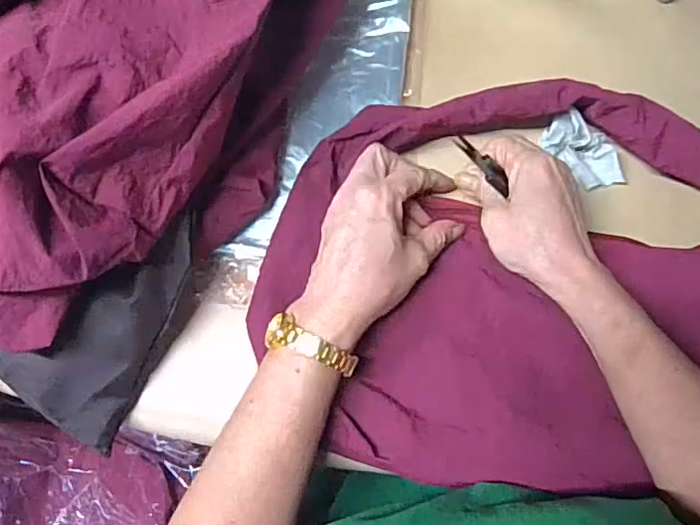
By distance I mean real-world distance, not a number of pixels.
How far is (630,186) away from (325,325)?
265 millimetres

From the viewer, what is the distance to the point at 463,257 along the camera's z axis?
0.420 m

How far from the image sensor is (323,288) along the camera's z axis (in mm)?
375

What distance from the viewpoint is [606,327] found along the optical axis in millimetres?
349

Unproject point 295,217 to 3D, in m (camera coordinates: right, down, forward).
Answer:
(-0.038, -0.031, 0.419)

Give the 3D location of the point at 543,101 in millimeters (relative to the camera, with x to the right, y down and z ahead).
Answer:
(138, -115, 411)

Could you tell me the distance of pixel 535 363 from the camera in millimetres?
399

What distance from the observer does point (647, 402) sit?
34.0 centimetres

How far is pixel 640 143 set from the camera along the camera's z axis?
0.411 metres

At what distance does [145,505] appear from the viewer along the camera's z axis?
490 millimetres

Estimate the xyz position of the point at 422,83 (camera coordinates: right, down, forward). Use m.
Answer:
(0.057, -0.142, 0.470)

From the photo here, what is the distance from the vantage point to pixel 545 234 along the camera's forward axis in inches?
14.21

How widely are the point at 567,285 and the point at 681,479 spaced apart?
0.145 meters

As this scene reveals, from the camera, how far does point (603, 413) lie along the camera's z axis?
1.253 ft
